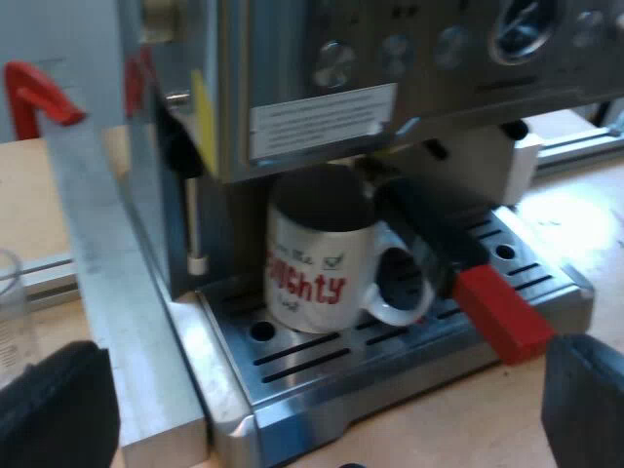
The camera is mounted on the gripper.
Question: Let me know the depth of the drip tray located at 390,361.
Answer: About 41.0 cm

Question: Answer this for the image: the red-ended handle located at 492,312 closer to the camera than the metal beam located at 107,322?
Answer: Yep

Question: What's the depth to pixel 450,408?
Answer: About 45.0 cm

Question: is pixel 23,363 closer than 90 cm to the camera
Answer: Yep

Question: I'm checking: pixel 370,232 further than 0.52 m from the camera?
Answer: Nope

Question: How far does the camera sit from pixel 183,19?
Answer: About 26.2 cm

